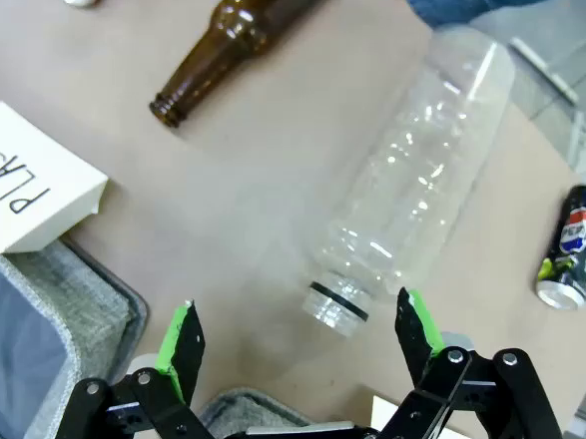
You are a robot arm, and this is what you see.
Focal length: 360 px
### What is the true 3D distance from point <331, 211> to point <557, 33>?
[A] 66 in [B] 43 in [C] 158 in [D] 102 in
[A] 66 in

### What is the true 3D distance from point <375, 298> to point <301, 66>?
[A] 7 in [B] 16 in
[A] 7 in

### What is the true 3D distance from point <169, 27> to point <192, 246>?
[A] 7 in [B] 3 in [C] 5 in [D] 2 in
[A] 7 in

